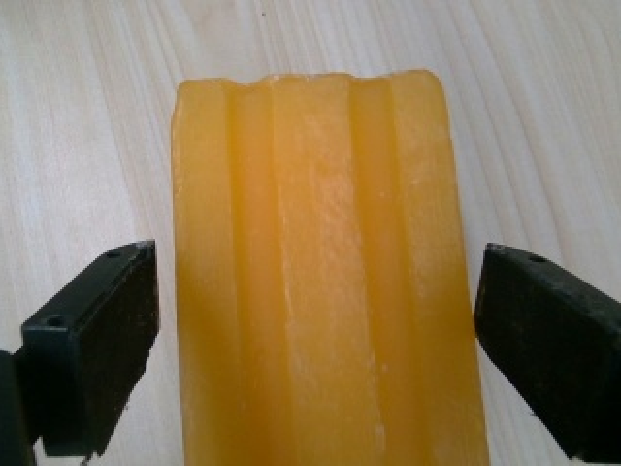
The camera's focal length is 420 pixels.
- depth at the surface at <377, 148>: 11 cm.
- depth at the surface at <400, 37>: 20 cm.
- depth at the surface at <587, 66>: 21 cm.
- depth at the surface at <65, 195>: 18 cm.
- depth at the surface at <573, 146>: 21 cm.
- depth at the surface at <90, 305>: 7 cm.
